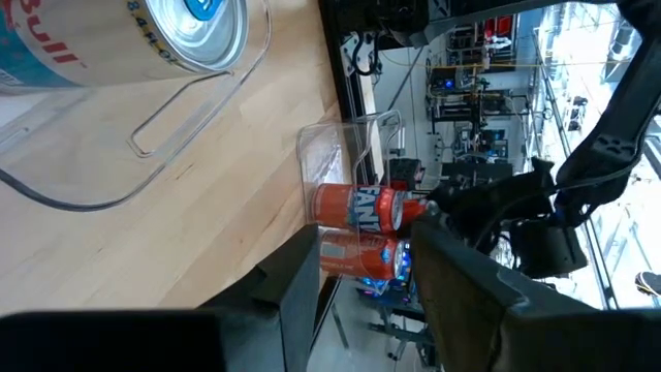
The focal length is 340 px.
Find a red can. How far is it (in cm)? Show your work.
Position in the image: (364, 208)
Edges: (355, 228), (359, 186)
Apparent span = √((359 - 355)² + (228 - 186)²) = 42 px
Physical span ≈ 5.9 cm
Depth = focal length × physical span / apparent span = 340 × 5.9 / 42 = 47.8 cm
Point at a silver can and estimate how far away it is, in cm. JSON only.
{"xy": [76, 42], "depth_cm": 12.5}
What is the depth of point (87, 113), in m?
0.219
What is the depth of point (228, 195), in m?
0.348
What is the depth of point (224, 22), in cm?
14.1
